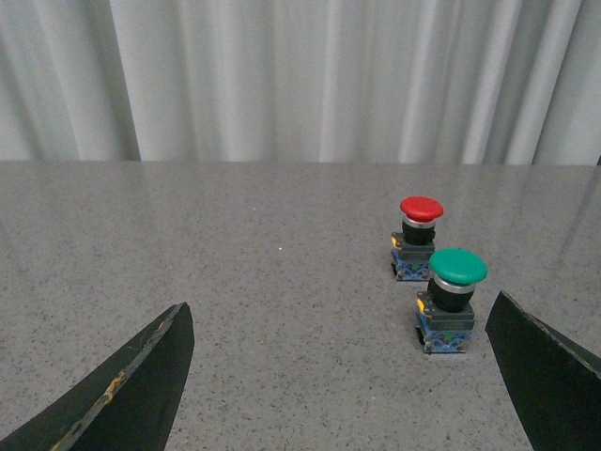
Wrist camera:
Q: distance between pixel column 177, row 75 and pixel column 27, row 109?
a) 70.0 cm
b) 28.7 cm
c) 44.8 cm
b) 28.7 cm

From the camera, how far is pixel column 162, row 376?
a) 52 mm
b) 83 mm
b) 83 mm

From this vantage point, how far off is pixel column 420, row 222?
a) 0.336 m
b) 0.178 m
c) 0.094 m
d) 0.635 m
a) 0.336 m

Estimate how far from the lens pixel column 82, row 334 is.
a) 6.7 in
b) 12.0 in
b) 12.0 in

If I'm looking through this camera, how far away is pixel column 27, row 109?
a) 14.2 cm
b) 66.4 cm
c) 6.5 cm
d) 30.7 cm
b) 66.4 cm

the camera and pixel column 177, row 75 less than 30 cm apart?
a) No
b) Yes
a) No

